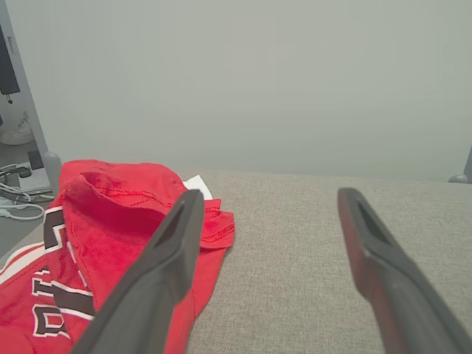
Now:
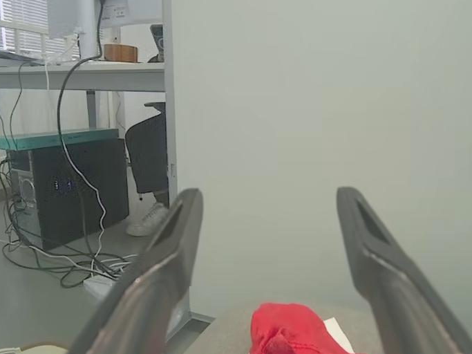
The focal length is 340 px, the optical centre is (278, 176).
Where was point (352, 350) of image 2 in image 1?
[210, 198]
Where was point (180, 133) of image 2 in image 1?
out of view
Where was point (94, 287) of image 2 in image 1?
out of view
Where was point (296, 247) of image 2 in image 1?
[178, 122]
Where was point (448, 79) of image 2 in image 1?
out of view
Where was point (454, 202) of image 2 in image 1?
[336, 53]
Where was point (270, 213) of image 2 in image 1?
[142, 85]
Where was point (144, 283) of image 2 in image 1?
on the gripper
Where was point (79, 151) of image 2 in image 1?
out of view
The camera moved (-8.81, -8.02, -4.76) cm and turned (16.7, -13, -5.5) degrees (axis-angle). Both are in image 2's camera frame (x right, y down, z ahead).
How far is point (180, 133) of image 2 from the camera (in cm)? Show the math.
Same point in image 1: out of view, so can't triangulate
Depth ≈ 87.3 cm
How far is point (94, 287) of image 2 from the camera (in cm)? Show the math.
Same point in image 1: out of view, so can't triangulate
Depth ≈ 122.0 cm
